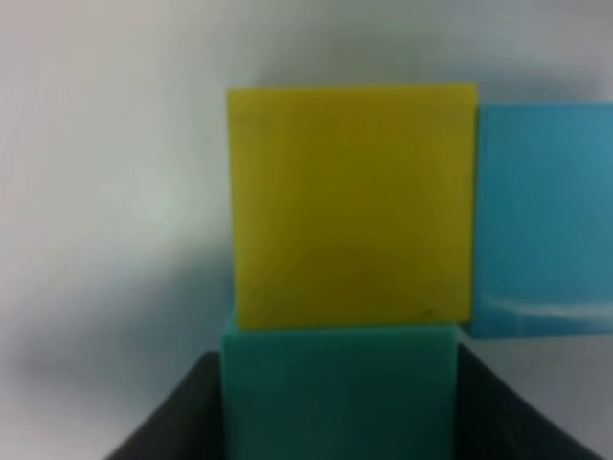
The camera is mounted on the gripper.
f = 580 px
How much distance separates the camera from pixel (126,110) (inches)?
5.2 inches
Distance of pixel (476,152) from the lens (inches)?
4.0 inches
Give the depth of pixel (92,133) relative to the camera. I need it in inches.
5.2 inches
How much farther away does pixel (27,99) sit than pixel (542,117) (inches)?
1.1 inches
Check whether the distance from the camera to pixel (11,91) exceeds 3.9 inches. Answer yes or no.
Yes
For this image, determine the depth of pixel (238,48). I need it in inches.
5.1 inches
